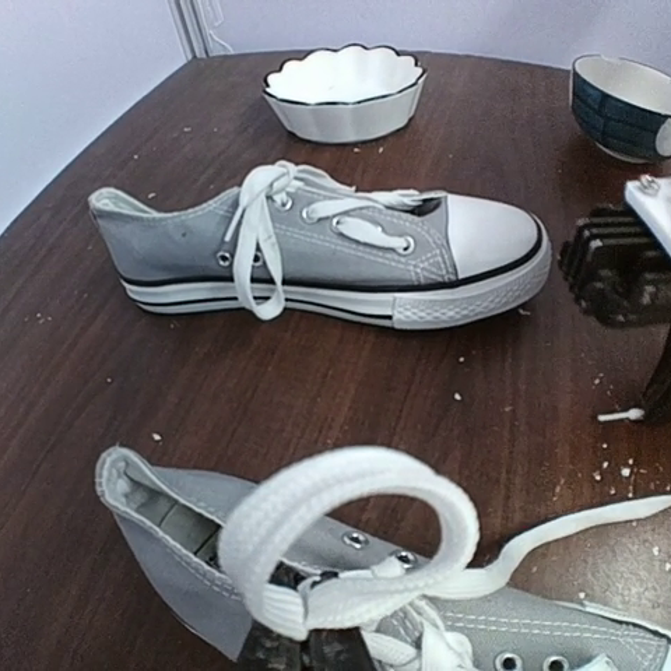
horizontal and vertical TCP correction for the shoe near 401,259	right 5 cm, up 4 cm
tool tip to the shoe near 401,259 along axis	15 cm
